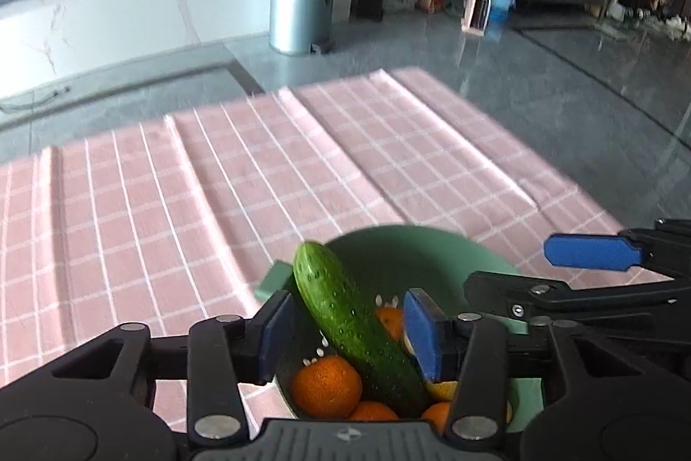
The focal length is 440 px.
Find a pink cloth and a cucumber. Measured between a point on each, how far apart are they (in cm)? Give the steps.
Pink cloth: pixel (161, 223), depth: about 40.9 cm
Cucumber: pixel (331, 294), depth: about 26.6 cm
Gap across the image: about 17.8 cm
Depth gap = 40.9 - 26.6 = 14.3 cm
Total distance = sqrt(gap across the image^2 + depth gap^2) = sqrt(17.8^2 + 14.3^2) = 22.8 cm
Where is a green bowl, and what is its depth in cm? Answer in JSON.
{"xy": [389, 260], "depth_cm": 34.3}
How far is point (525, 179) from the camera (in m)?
0.526
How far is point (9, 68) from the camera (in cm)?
119.2
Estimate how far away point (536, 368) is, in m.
0.088
